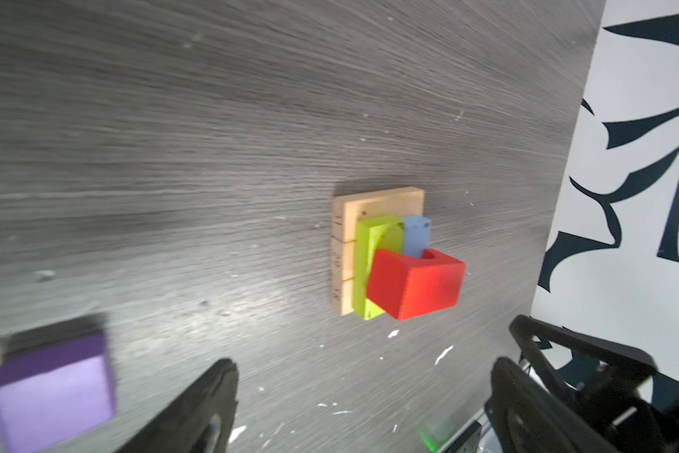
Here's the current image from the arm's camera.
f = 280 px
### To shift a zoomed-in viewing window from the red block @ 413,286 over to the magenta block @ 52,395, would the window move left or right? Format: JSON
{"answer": "left"}

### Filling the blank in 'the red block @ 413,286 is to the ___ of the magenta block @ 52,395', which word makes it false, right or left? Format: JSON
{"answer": "left"}

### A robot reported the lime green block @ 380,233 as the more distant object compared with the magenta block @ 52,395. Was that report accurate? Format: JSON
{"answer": "yes"}

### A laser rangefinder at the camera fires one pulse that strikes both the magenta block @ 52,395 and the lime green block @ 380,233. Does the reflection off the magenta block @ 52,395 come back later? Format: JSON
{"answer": "no"}

